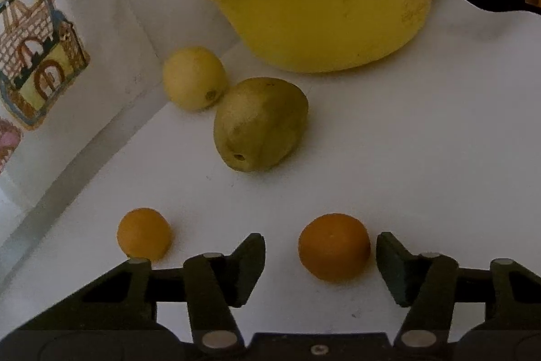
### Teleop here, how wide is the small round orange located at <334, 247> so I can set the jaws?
3.3 cm

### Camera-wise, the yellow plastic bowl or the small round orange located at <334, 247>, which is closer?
the small round orange

